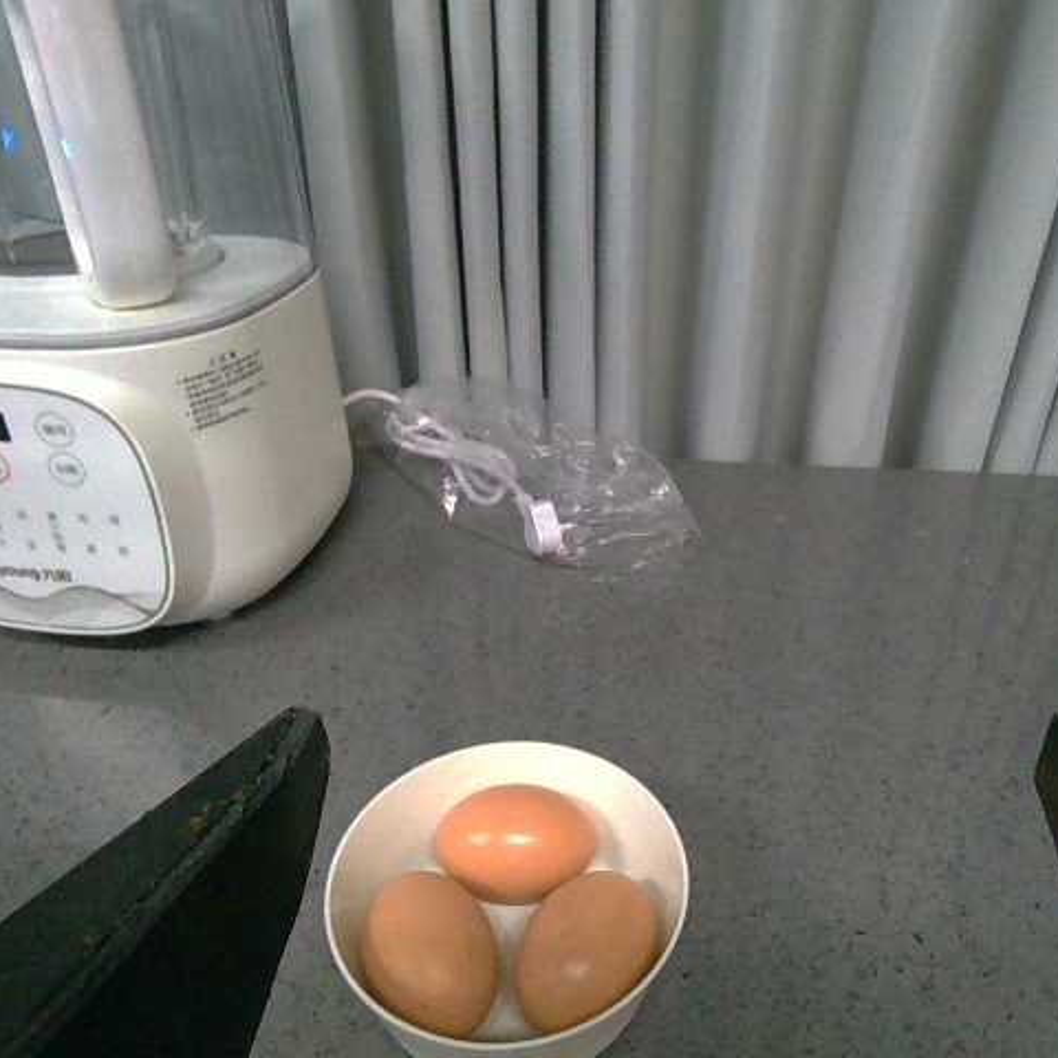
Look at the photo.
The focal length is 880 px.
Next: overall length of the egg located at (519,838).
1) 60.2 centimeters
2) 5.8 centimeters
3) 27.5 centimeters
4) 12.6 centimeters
2)

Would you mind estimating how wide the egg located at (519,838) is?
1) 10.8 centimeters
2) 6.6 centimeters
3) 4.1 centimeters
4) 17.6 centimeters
3)

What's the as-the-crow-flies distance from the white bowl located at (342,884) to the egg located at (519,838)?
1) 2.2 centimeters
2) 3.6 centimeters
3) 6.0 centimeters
3)

